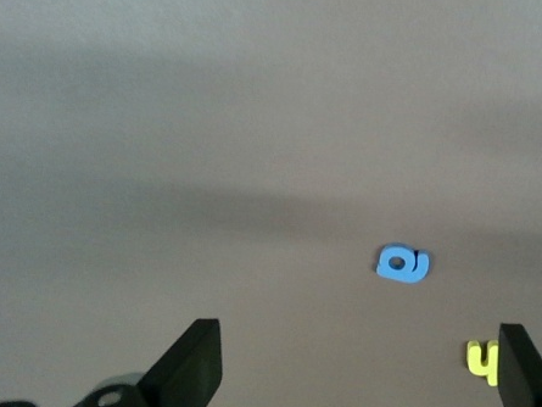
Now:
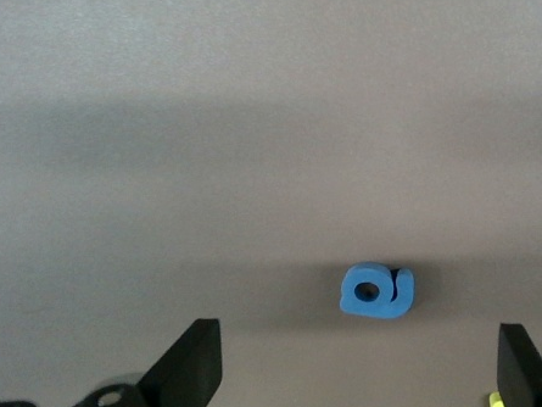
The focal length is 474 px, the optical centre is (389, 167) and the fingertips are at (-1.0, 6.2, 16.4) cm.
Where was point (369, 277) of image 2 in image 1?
[399, 253]
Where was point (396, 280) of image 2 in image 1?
[417, 257]
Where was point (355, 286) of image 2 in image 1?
[389, 259]
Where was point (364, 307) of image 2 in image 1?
[394, 273]
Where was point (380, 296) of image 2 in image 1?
[405, 267]
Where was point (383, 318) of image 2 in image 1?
[405, 282]
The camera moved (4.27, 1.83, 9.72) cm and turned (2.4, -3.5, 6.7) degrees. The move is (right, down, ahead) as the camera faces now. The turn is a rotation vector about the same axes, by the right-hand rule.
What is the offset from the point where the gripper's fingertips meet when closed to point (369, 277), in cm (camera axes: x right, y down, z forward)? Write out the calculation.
Match in image 1: (399, 253)
Lens distortion: small
Corrected for the turn = (399, 253) rotated by (-2.4, 3.5, -6.7) degrees = (439, 271)
Parallax in x = 439 - 369 = 70 px
Pixels from centre = 439 - 389 = 50 px
Depth = (focal length * move right - pixels from centre * move ahead) / parallax = (474 * 4.27 - 50 * 9.72) / 70 = (2023.98 - 486) / 70 = 1537.98 / 70 = 22.0 cm
Right of the camera = (x - centre x) * depth / focal length = (369 - 389) * 22.0 / 474 = -0.9 cm
Down from the camera = (y - centre y) * depth / focal length = (277 - 167) * 22.0 / 474 = 5.1 cm
Offset = (right, down, depth) - fingertips = (-0.9, 5.1, 22.0) - (-1.0, 6.2, 16.4) = (0.1, -1.1, 5.6) cm
Would the fingertips close on that exact spot? no
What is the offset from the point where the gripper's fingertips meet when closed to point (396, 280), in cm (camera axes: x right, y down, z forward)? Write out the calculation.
Match in image 1: (417, 257)
Lens distortion: small
Corrected for the turn = (417, 257) rotated by (-2.4, 3.5, -6.7) degrees = (458, 273)
Parallax in x = 458 - 396 = 62 px
Pixels from centre = 458 - 389 = 69 px
Depth = (focal length * move right - pixels from centre * move ahead) / parallax = (474 * 4.27 - 69 * 9.72) / 62 = (2023.98 - 670.68) / 62 = 1353.3 / 62 = 21.8 cm
Right of the camera = (x - centre x) * depth / focal length = (396 - 389) * 21.8 / 474 = 0.3 cm
Down from the camera = (y - centre y) * depth / focal length = (280 - 167) * 21.8 / 474 = 5.2 cm
Offset = (right, down, depth) - fingertips = (0.3, 5.2, 21.8) - (-1.0, 6.2, 16.4) = (1.3, -1.0, 5.4) cm
Would the fingertips close on that exact spot? no
